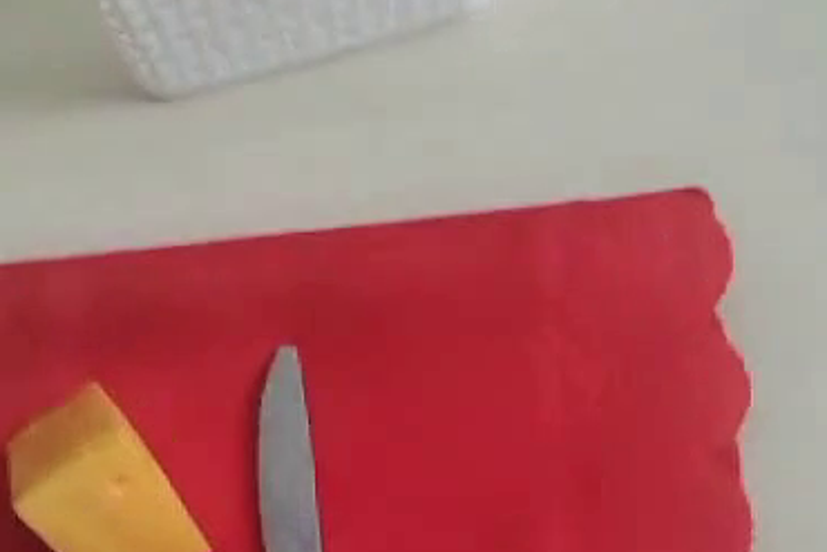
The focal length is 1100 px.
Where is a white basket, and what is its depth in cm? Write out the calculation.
Location: (202, 14)
Edges: (108, 20), (448, 20)
Size in pixels = 448 - 108 = 340 px
Actual size ≈ 11.1 cm
Depth = focal length · actual size / size in pixels = 1100 · 11.1 / 340 = 35.9 cm
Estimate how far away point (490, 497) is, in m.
0.288
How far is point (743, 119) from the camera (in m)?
0.325
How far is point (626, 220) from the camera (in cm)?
30.1
